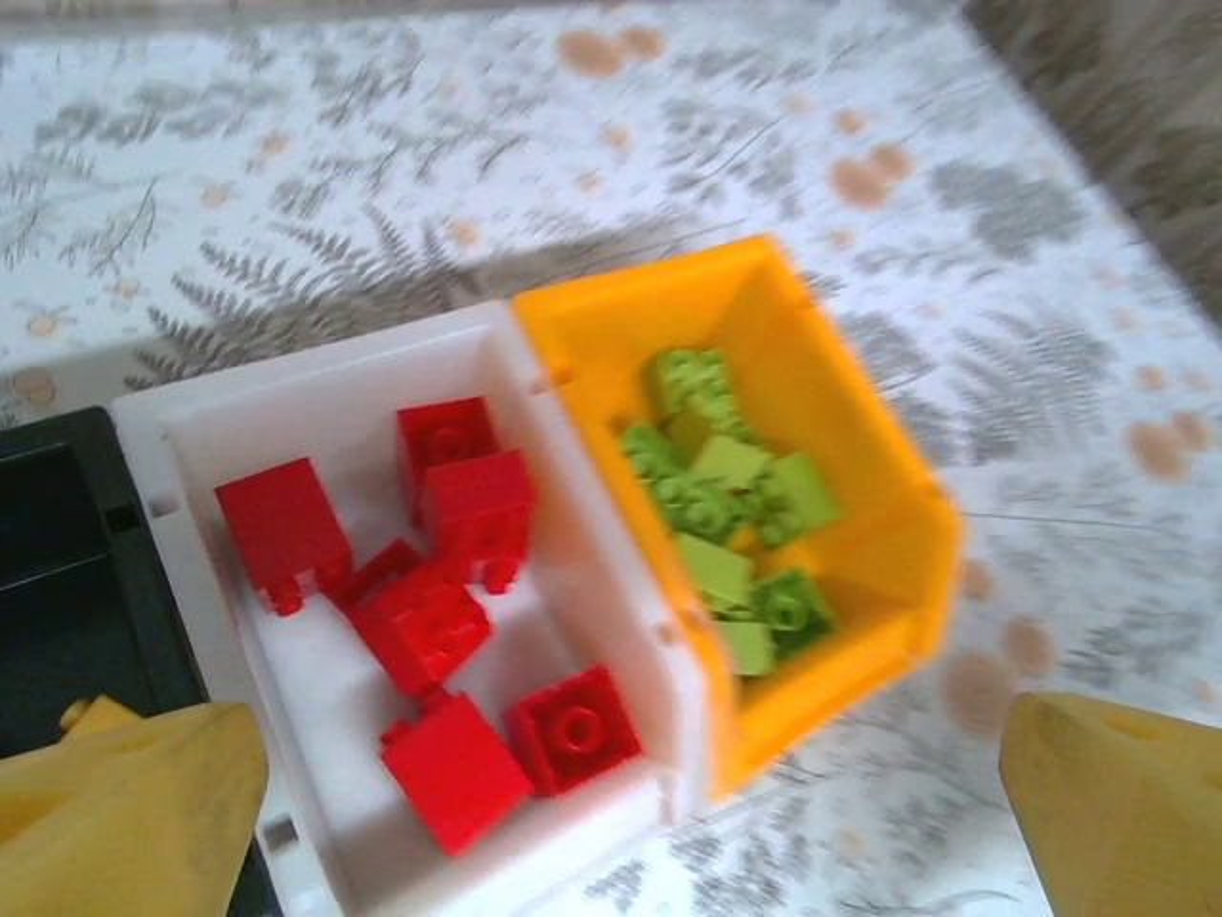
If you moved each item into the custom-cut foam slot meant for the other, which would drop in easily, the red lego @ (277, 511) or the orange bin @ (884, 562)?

The red lego

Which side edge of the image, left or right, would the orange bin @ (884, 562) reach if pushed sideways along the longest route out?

Left

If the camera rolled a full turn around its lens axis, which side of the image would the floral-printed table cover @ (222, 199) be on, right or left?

Left

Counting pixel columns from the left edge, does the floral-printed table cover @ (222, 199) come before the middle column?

Yes

